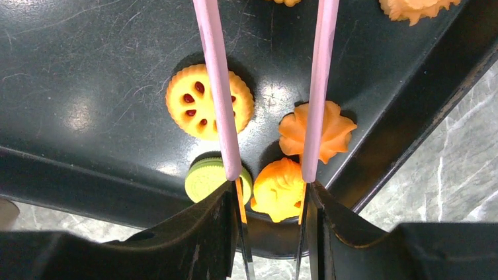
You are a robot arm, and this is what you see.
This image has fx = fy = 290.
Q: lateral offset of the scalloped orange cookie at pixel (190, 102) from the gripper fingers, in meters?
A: 0.045 meters to the left
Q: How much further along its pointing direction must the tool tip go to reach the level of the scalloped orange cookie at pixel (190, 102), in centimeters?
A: about 3.3 centimeters
